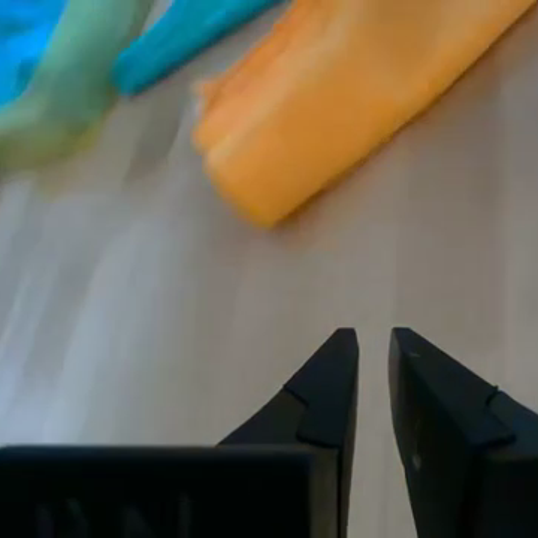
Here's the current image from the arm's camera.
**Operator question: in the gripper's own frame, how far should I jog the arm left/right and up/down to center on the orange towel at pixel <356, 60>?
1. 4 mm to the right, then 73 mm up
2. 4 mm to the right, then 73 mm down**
1

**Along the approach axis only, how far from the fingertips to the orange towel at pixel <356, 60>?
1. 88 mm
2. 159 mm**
2

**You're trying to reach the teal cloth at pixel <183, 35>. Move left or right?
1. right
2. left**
2

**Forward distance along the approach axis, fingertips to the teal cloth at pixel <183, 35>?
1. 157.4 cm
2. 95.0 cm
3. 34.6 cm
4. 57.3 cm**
3

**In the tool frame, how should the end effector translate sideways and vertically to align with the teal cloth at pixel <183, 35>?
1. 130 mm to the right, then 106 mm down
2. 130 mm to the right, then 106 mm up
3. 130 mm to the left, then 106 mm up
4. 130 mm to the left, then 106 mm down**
3

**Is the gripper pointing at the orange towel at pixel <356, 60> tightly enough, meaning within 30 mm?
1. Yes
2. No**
2

